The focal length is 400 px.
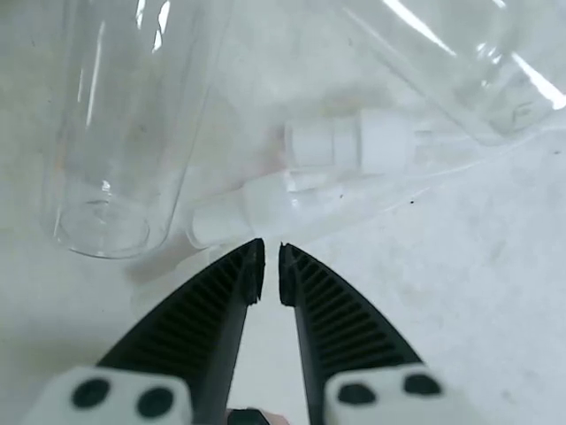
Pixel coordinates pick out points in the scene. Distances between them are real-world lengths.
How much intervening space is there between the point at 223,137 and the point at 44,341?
135 millimetres

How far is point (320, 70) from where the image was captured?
0.141 meters

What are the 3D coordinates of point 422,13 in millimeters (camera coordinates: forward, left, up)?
(134, -44, 67)

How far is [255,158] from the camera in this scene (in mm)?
154

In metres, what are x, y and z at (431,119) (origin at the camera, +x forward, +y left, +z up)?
(0.148, -0.052, 0.034)

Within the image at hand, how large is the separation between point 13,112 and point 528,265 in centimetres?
21.5

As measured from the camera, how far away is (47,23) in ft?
0.447

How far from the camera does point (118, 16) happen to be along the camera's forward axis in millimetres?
135

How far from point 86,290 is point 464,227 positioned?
0.167 metres

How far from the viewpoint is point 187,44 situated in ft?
0.453

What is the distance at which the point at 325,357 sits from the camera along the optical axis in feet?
0.292

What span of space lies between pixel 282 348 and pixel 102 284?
8.8cm

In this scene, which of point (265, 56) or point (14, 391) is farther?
point (14, 391)

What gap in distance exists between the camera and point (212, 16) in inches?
5.31

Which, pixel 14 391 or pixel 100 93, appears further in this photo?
pixel 14 391

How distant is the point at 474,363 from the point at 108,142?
0.631 ft

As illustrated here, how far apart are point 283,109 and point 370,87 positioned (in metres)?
0.032

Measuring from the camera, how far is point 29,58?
0.462 ft

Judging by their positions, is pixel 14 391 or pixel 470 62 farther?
pixel 14 391

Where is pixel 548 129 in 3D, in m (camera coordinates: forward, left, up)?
(0.149, -0.096, 0.031)

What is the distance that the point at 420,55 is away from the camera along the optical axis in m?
0.139
